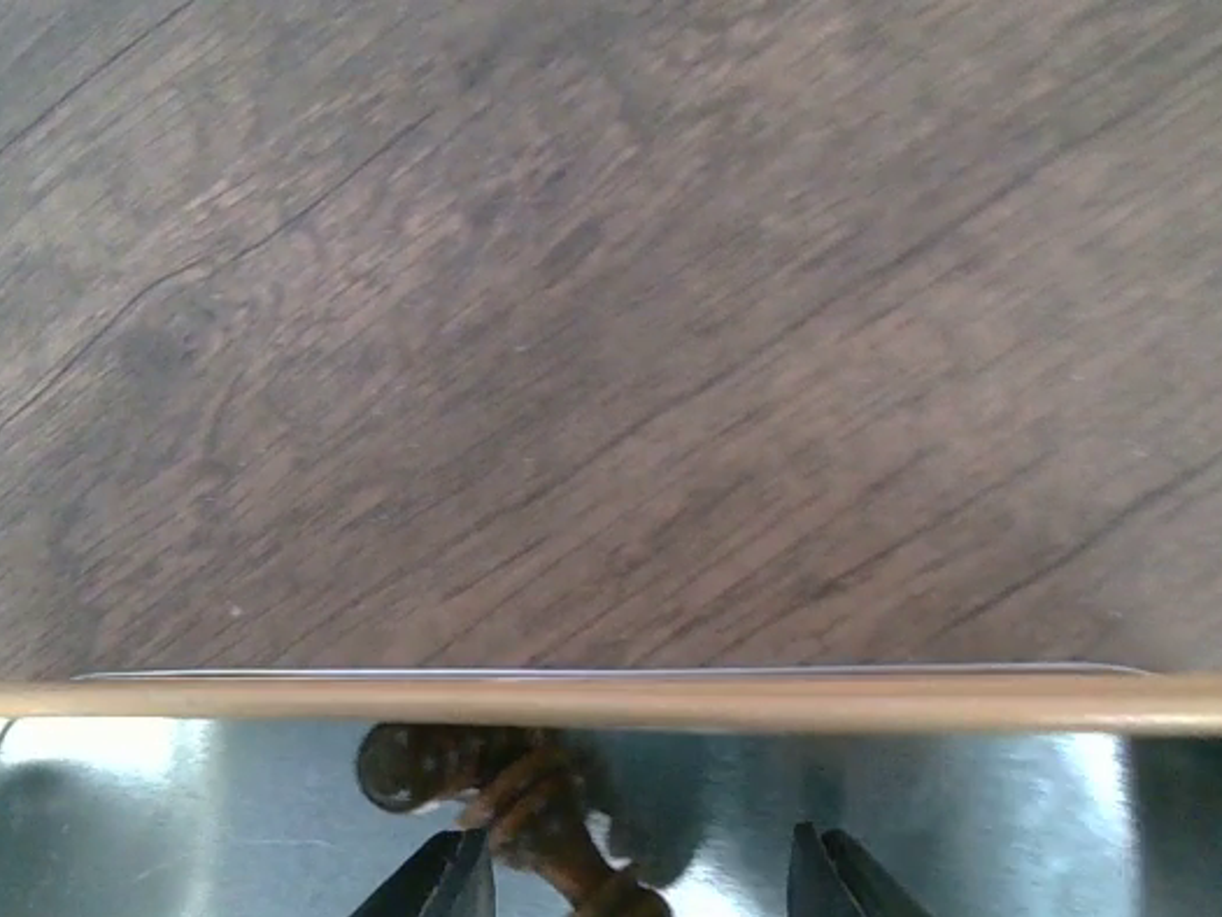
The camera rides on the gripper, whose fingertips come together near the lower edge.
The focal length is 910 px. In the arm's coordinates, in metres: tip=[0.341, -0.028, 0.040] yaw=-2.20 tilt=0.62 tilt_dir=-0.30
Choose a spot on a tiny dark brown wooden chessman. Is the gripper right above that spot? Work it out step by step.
Tiny dark brown wooden chessman: at (517, 780)
Going straight down, the gripper lands at: (677, 850)
Error right in the image ~ -0.018 m
Error up in the image ~ 0.009 m
Image right, in the arm's axes = (cos(yaw), sin(yaw)) = (cos(-2.20), sin(-2.20)) = (-0.589, -0.808)
Image up, in the arm's axes = (-sin(yaw), cos(yaw)) = (0.808, -0.589)
Move = error right * image right + error up * image up = -0.018 * (-0.589, -0.808) + 0.009 * (0.808, -0.589) = (0.018, 0.009) m
Goal = tip + move = (0.341, -0.028) + (0.018, 0.009) = (0.359, -0.019) m
Distance to move = sqrt(0.018**2 + 0.009**2) = 0.02012 m
Lined up (within 0.02 m)? 0.02012 >= 0.02, so no
